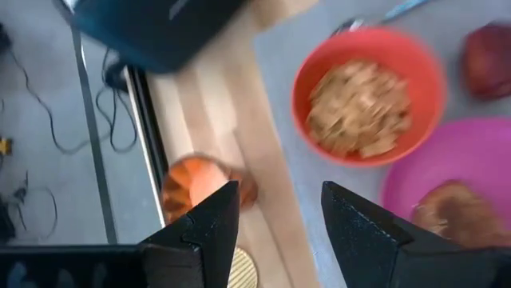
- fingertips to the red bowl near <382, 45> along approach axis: 215 mm
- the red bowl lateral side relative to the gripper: Right
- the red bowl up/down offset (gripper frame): 64 mm up
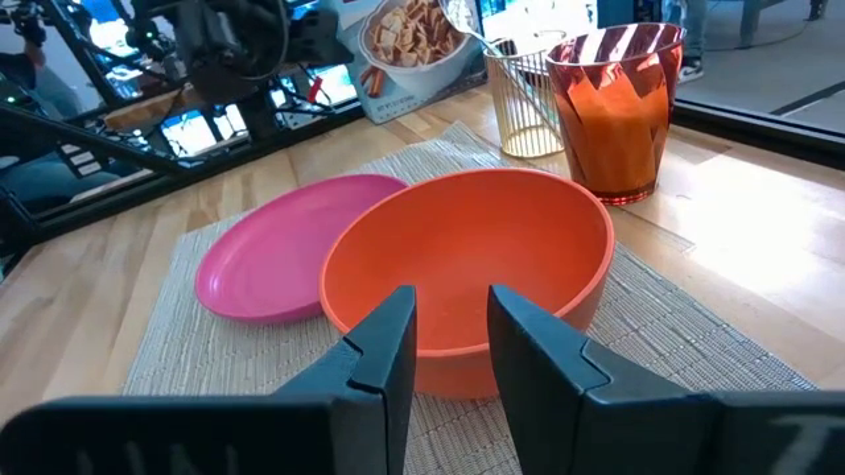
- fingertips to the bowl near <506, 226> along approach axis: 171 mm
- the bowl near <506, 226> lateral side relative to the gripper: Right
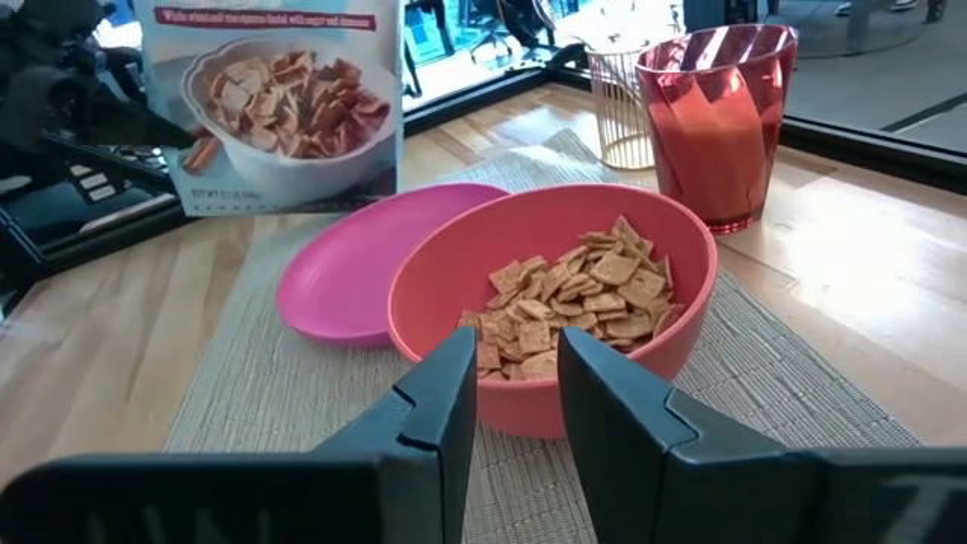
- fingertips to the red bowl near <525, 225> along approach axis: 174 mm
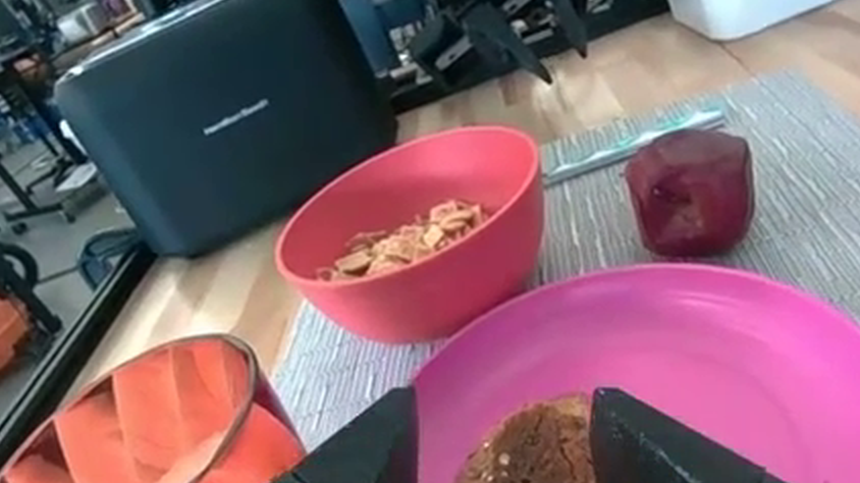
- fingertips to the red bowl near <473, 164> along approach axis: 312 mm
